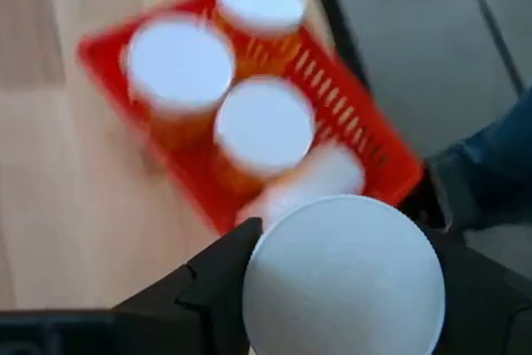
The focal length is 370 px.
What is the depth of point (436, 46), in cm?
164.9
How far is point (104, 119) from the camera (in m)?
0.209
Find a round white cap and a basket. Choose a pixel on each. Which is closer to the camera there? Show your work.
Round white cap: pixel (343, 296), depth ≈ 7.7 cm
Basket: pixel (351, 122), depth ≈ 21.0 cm
Compare the depths: 7.7 < 21.0
Answer: round white cap
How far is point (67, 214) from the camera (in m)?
0.190
